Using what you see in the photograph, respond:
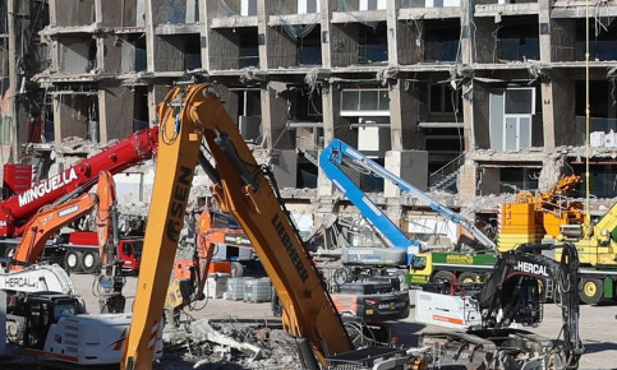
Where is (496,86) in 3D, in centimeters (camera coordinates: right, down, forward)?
(759, -400, 5325)

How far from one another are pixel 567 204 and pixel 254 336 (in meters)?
18.2

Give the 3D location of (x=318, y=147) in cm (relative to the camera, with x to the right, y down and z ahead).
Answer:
(46, -169, 5964)

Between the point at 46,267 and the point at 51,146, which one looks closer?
the point at 46,267

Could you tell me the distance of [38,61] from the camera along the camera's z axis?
71.5m

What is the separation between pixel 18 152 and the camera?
69999 mm

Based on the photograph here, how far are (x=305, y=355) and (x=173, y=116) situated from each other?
3.86 meters

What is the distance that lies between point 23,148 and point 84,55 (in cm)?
602

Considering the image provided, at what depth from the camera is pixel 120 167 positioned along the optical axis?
1460 inches

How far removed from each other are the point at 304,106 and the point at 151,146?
26353 mm

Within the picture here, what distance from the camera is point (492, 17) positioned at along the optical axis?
52546 millimetres

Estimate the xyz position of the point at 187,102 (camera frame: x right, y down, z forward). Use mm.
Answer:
(-1701, -1162, 18824)

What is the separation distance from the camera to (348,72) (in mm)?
56180

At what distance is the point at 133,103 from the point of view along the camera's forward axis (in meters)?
66.4

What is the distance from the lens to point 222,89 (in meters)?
61.0

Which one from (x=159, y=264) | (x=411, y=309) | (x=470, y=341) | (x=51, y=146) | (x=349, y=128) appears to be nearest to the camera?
(x=159, y=264)

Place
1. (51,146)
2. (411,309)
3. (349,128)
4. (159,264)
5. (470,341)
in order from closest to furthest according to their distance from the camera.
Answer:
(159,264) → (470,341) → (411,309) → (349,128) → (51,146)

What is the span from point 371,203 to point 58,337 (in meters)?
18.0

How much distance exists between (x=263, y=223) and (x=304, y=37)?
40.2m

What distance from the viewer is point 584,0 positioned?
165 ft

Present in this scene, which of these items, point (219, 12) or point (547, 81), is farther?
point (219, 12)

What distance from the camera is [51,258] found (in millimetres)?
46571

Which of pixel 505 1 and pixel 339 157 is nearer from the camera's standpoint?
pixel 339 157
